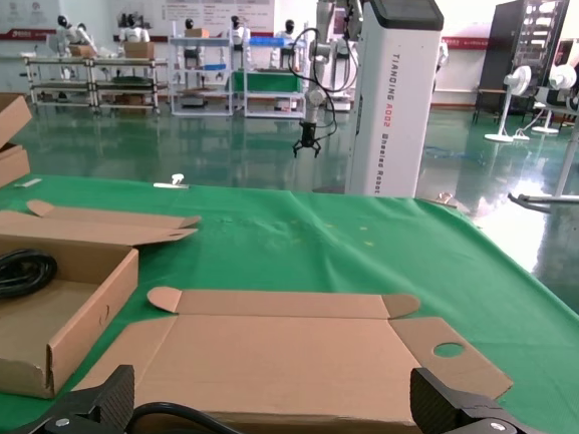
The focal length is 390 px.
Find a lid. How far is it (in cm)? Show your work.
Location: (278, 361)
Opposite edges: (97, 361), (503, 373)
Size in pixels = sqrt((503 - 97)**2 + (373 - 361)**2) = 406 px
True size ~ 34.6 cm
Depth = focal length * true size / size in pixels = 390 * 34.6 / 406 = 33.2 cm
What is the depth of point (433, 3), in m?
1.47
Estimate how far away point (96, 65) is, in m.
5.19
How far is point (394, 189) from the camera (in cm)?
159.7
